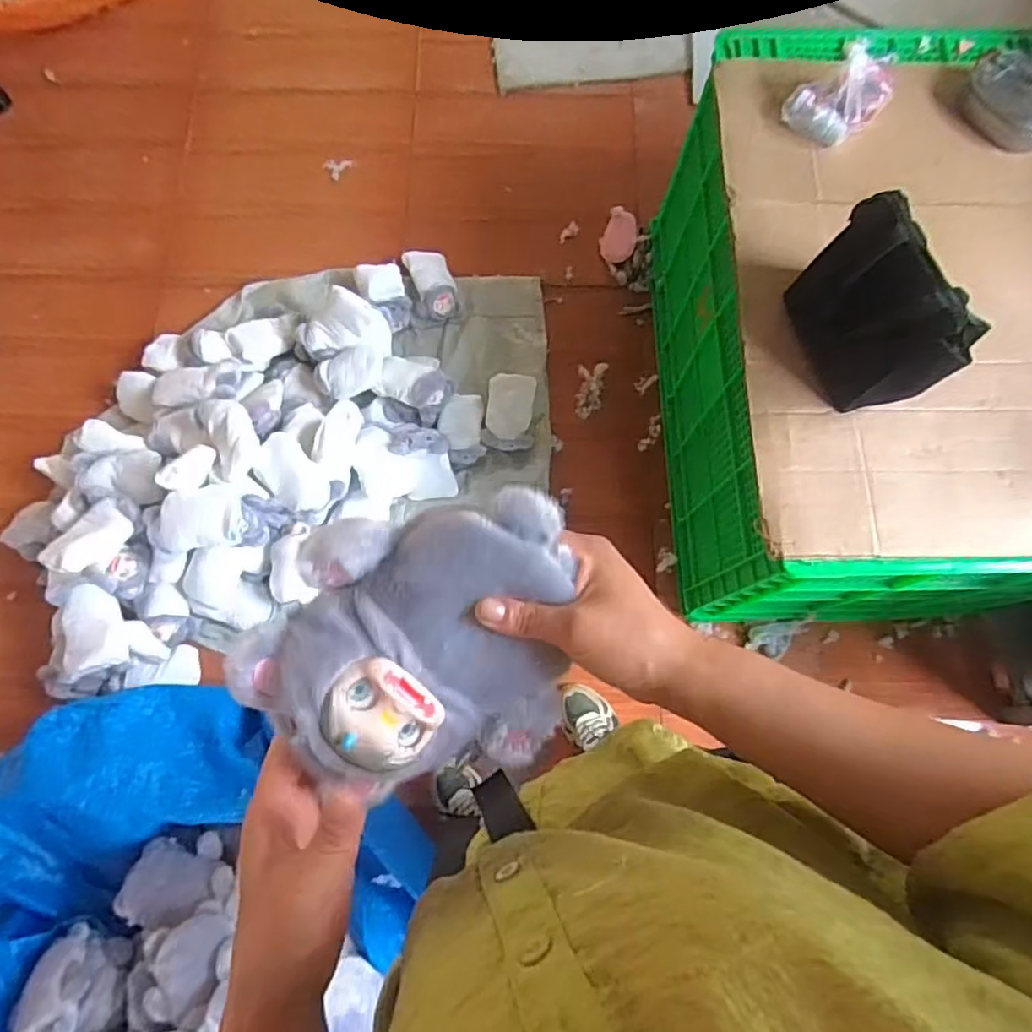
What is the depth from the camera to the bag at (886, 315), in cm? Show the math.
Edges: (851, 209), (958, 372)
Actual size parallel to the image plane ≈ 25.7 cm
Size in pixels = sqrt((958 - 851)^2 + (372 - 209)^2) = 195 px
Focal length ≈ 650 px
Distance from the camera = focal length * actual size / size in pixels = 650 * 25.7 / 195 = 85.7 cm
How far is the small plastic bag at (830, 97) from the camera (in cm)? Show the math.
Edges: (797, 135), (885, 60)
Actual size parallel to the image plane ≈ 18.2 cm
Size in pixels = sqrt((885 - 797)^2 + (135 - 60)^2) = 116 px
Distance from the camera = focal length * actual size / size in pixels = 650 * 18.2 / 116 = 102.0 cm
